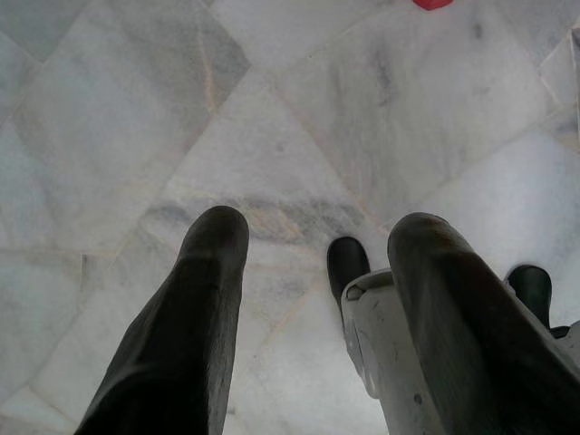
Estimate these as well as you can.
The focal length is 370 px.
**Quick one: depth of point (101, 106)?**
684 millimetres

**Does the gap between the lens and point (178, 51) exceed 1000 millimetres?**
no

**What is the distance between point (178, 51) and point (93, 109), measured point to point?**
193 millimetres

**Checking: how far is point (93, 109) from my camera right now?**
686 millimetres

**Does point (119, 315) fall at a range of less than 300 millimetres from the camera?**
no

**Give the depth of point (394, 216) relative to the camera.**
639 millimetres

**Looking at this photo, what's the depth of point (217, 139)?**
661 millimetres

